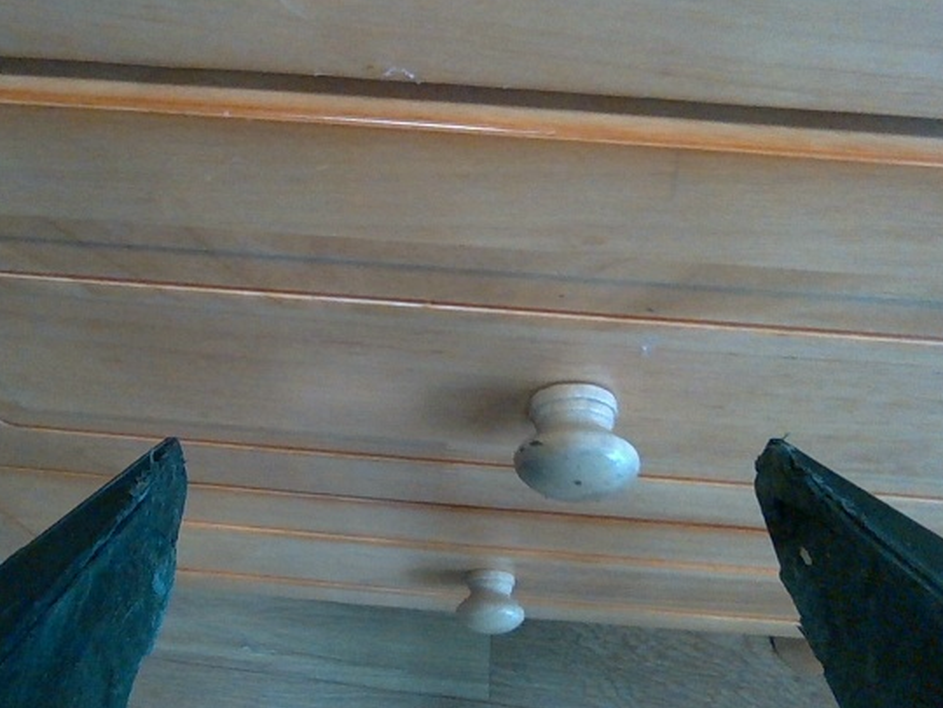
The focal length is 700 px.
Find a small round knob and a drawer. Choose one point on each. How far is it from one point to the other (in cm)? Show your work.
Small round knob: at (575, 443), depth ≈ 13.1 cm
Drawer: at (280, 347), depth ≈ 14.0 cm
Difference across the image ≈ 6.0 cm
Depth difference = 14.0 - 13.1 = 0.9 cm
Total distance = √(difference across the image² + depth difference²) = √(6.0² + 0.9²) = 6.1 cm
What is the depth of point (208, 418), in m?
0.171
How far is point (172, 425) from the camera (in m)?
0.179
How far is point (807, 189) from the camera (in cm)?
9.4
